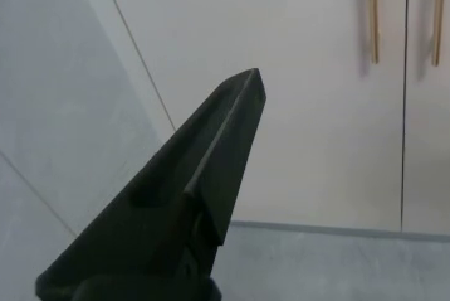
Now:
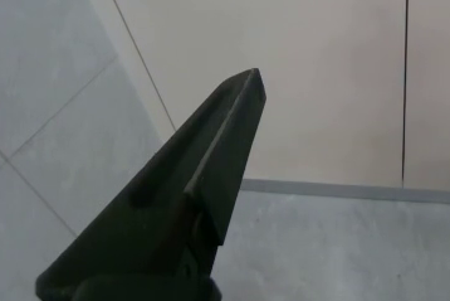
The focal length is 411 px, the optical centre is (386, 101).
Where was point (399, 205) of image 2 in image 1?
[398, 242]
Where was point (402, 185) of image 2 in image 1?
[401, 229]
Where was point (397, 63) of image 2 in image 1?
[396, 135]
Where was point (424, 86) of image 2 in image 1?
[419, 152]
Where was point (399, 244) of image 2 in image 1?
[398, 280]
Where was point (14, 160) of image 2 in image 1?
[71, 229]
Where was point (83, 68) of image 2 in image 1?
[123, 142]
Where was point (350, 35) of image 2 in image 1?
[355, 114]
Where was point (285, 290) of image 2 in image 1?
out of view
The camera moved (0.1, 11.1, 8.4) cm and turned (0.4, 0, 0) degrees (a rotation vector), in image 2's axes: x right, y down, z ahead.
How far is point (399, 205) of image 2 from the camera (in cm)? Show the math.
Match in image 1: (398, 242)
Lens distortion: small
Without the rotation = (398, 242) rotated by (-0.4, 0, 0) degrees = (398, 245)
Shift in y = 245 - 205 = 40 px
Pixels from centre = 245 - 101 = 144 px
Depth = (focal length × move down - pixels from centre × move ahead) / shift = (411 × 11.1 - 144 × 8.4) / 40 = (4562.1 - 1209.6) / 40 = 3352.5 / 40 = 83.8 cm
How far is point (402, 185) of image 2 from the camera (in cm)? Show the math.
Match in image 1: (401, 229)
Lens distortion: small
Without the rotation = (401, 229) rotated by (-0.4, 0, 0) degrees = (401, 232)
Shift in y = 232 - 185 = 47 px
Pixels from centre = 232 - 101 = 131 px
Depth = (focal length × move down - pixels from centre × move ahead) / shift = (411 × 11.1 - 131 × 8.4) / 47 = (4562.1 - 1100.4) / 47 = 3461.7 / 47 = 73.7 cm
